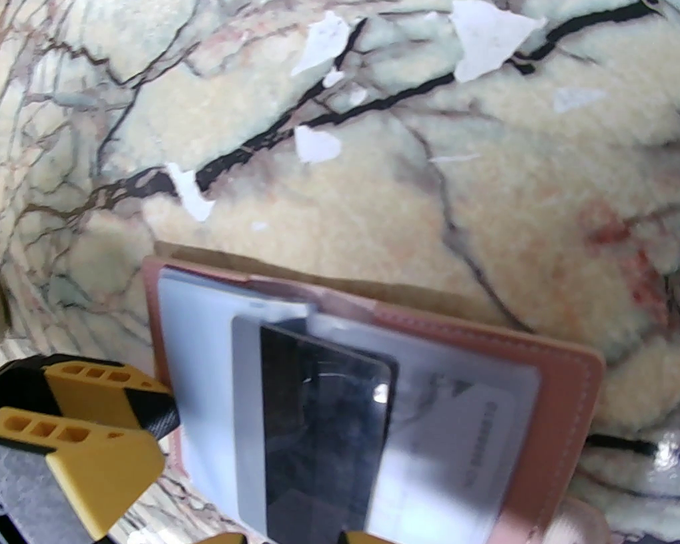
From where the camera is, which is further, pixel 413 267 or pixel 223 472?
pixel 223 472

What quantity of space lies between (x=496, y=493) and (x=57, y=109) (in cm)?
28.4

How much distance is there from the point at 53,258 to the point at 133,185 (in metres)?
0.118

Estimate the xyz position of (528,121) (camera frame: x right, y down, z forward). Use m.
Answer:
(0.042, -0.033, 0.088)

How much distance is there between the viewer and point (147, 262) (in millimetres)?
164

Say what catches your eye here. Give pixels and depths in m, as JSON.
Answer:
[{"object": "credit card", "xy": [319, 435], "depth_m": 0.120}, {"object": "marbled table", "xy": [512, 168], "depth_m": 0.092}, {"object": "open card holder", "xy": [556, 415], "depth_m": 0.086}]

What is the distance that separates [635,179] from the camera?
76 mm

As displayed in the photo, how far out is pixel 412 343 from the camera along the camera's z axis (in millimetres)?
102

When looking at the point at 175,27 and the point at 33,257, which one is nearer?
the point at 175,27

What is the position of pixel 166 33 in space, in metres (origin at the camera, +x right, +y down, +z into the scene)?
(-0.066, -0.096, 0.149)

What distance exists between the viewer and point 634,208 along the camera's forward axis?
0.254 feet

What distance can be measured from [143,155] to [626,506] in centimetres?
20.5

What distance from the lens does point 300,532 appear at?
13.2cm

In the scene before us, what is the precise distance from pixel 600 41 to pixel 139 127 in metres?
0.168

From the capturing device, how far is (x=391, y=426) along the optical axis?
107 millimetres

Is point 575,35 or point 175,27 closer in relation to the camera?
point 575,35

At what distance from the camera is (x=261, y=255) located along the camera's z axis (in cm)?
13.7

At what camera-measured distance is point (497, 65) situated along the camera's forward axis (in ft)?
0.291
